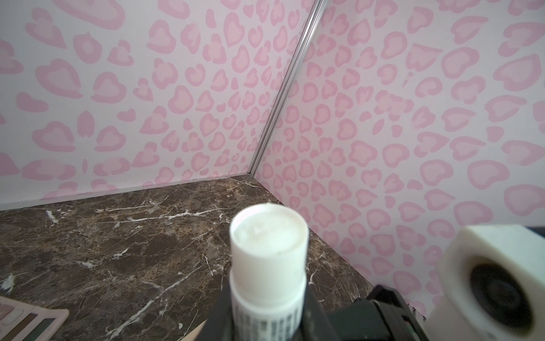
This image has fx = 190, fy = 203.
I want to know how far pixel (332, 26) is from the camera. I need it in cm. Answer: 68.5
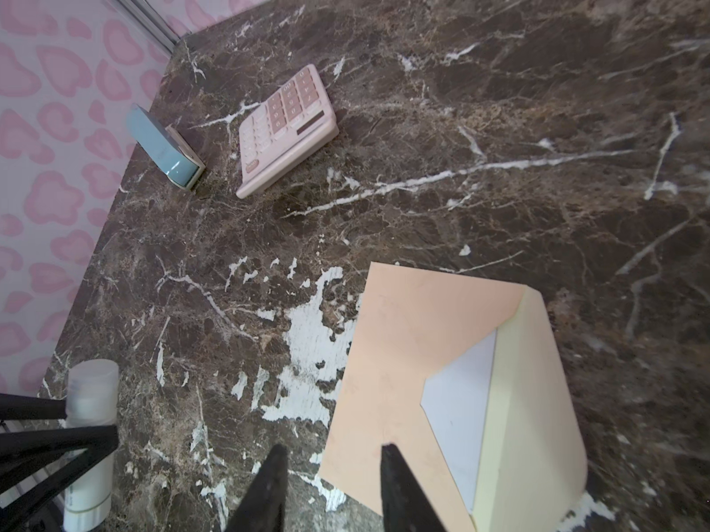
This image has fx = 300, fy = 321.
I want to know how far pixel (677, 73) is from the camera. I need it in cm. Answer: 20.5
